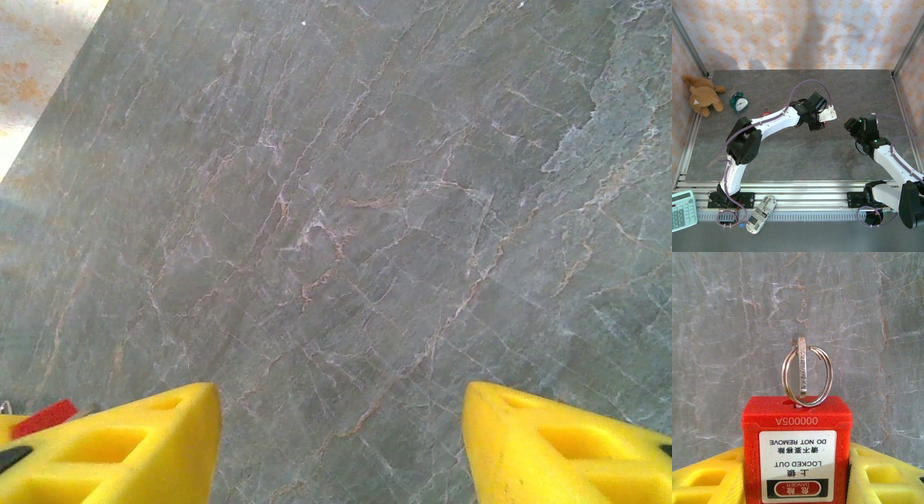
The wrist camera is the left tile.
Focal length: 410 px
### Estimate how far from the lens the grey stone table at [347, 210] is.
~21.3 cm

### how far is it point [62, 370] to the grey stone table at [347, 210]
~32.5 cm

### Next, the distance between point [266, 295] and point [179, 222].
~10.4 cm

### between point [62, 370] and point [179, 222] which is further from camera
point [62, 370]

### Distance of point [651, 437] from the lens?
~6.6 cm

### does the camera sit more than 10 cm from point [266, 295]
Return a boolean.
true

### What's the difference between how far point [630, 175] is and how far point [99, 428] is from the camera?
~7.4 cm

